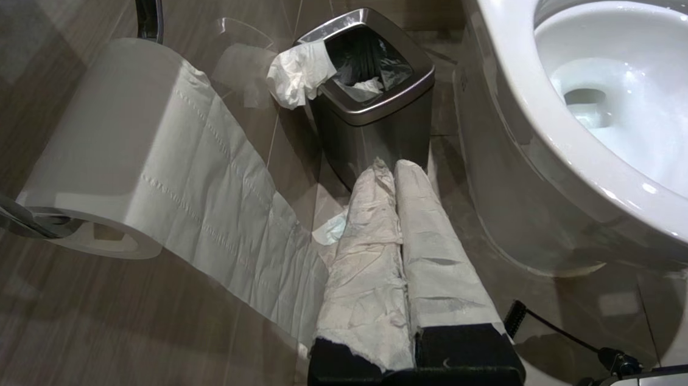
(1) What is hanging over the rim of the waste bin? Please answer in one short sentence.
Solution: A crumpled piece of white paper is hanging over the rim of the waste bin.
(2) ok so the spot at (x=343, y=113) and the spot at (x=530, y=101), which one is further away from the camera in this shot
Solution: I'd go with the spot at (x=343, y=113).
(3) Which is the closer of the two, the paper roll at (x=116, y=155) or the spot at (x=28, y=212)?
Solution: The spot at (x=28, y=212) sits closer.
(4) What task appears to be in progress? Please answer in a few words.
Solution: Tidying a restroom
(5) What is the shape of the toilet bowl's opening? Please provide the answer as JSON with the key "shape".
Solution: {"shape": "oval"}
(6) Can you tell how far the spot at (x=235, y=337) is from the camera?
Solution: The spot at (x=235, y=337) sits about 18.9in away.
(7) What is the true 3D distance from the spot at (x=530, y=101) to the spot at (x=256, y=321)?
Solution: The distance is about 17.2in.
